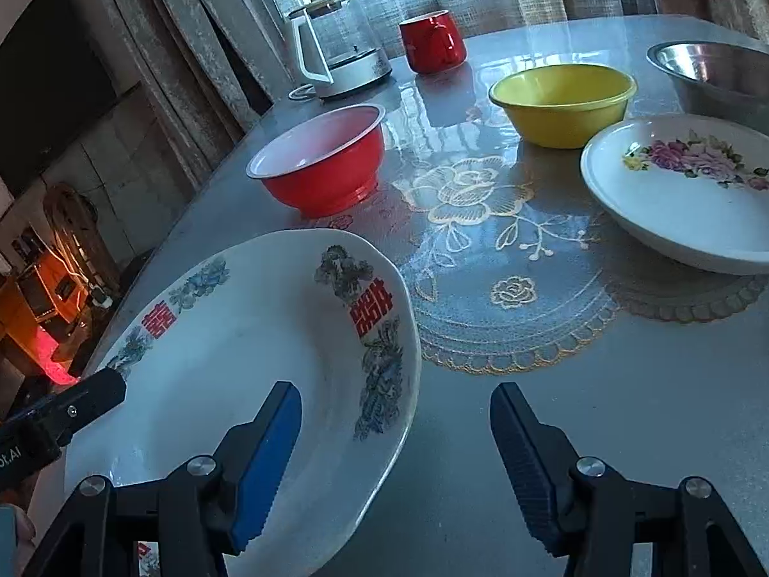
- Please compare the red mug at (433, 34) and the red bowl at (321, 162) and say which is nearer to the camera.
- The red bowl
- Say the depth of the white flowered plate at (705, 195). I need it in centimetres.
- Approx. 17.1 centimetres
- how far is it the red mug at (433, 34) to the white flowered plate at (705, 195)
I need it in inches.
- Approx. 17.3 inches
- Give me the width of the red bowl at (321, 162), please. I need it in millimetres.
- Approx. 90 millimetres
